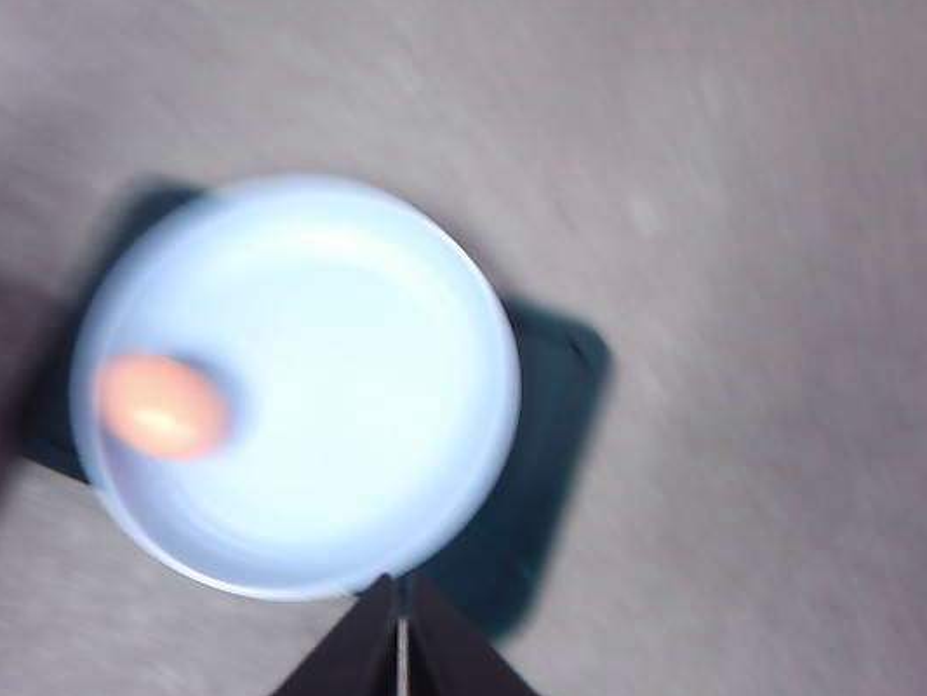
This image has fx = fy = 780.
How broad is the egg? About 58 mm.
How far away from the viewer does the egg sit? Estimated at 343 mm.
